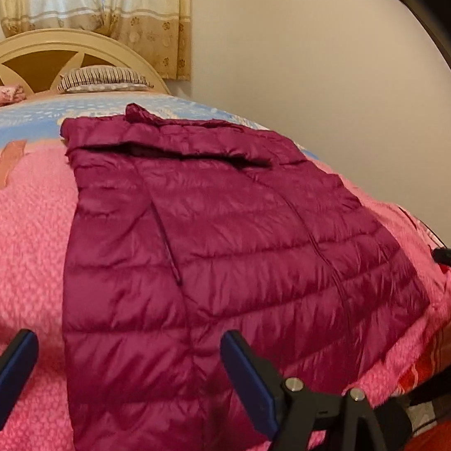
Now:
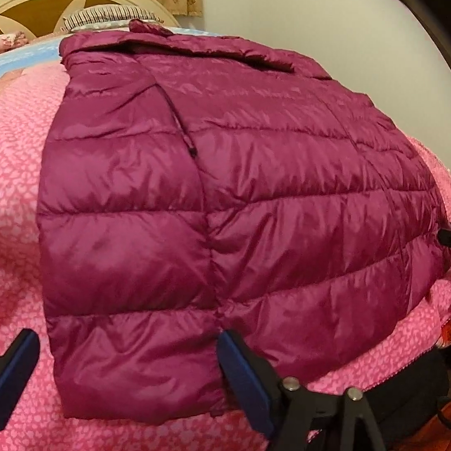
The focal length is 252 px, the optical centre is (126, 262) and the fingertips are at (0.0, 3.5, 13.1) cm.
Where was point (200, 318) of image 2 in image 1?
[185, 406]
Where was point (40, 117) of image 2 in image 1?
[53, 228]
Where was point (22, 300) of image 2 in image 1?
[37, 382]
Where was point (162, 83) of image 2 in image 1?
[156, 202]
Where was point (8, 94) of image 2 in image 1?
[17, 184]
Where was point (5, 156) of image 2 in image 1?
[28, 269]
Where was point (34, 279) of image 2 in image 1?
[49, 368]
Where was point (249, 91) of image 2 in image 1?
[228, 208]
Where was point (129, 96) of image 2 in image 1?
[130, 221]
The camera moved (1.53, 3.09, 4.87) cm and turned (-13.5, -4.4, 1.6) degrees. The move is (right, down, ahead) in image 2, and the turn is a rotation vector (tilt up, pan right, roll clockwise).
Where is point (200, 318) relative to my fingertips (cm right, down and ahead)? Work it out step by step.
Same point in image 1: (185, 406)
Lens distortion: too large to triangulate
Depth ≈ 11.1 cm
Right of the camera ≈ 3.4 cm
Down from the camera ≈ 2.6 cm
Offset = (right, down, depth) - fingertips = (3.4, 2.6, 11.1) - (0.0, 3.5, 13.1) = (3.4, -0.9, -2.0) cm
If I closed now, would that point be between the fingertips? maybe
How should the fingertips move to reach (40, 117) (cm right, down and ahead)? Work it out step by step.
Same point in image 1: (53, 228)
Lens distortion: too large to triangulate
Depth ≈ 15.9 cm
Right of the camera ≈ -6.4 cm
Down from the camera ≈ -10.9 cm
Offset = (right, down, depth) - fingertips = (-6.4, -10.9, 15.9) - (0.0, 3.5, 13.1) = (-6.4, -14.4, 2.8) cm
If I closed now, would that point be between the fingertips? no
